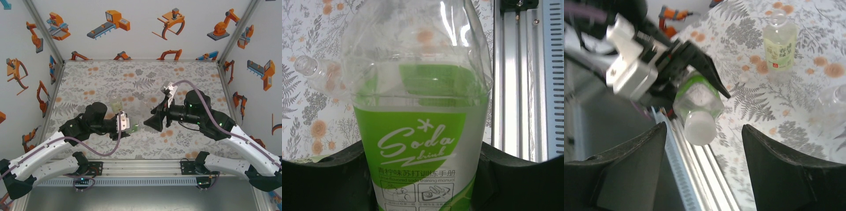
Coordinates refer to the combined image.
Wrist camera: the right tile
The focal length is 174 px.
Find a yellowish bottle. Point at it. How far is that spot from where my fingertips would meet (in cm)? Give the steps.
Where the fingertips would meet: pixel (703, 126), depth ≈ 14.9 cm
Yellowish bottle: pixel (779, 44), depth ≈ 33.4 cm
Ahead = object depth − fingertip depth = 33.4 − 14.9 = 18.5 cm
Right of the fingertips ≈ 14.6 cm
Down from the fingertips ≈ -13.7 cm
Straight-line distance = √(ahead² + right² + down²) = √(18.5² + 14.6² + (-13.7)²) = 27.3 cm
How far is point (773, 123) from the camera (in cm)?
44.8
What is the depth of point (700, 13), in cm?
77.1
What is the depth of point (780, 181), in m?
0.072
